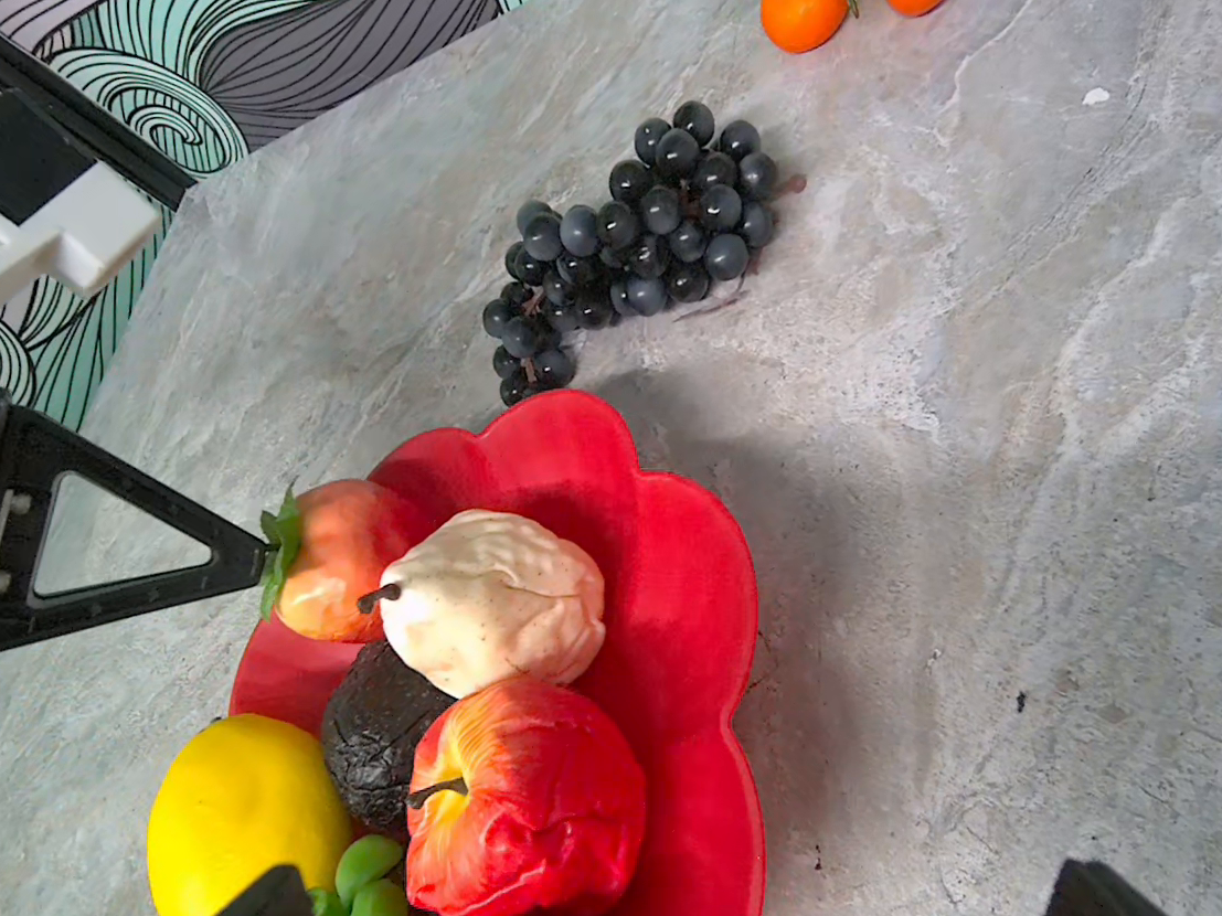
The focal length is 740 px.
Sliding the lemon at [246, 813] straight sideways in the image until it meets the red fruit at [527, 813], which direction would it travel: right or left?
Right

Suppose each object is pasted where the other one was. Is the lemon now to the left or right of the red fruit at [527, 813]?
Right

